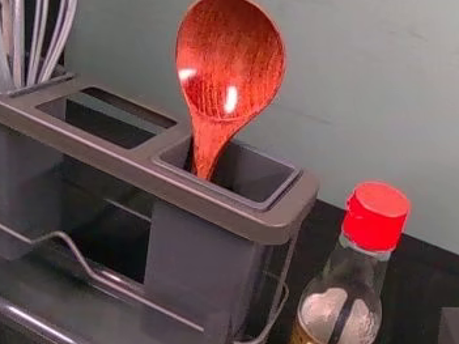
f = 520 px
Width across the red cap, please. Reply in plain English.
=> To grasp the red cap, the gripper must open about 30 mm.
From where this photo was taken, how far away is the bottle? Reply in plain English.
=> The image puts the bottle at a depth of 280 mm.
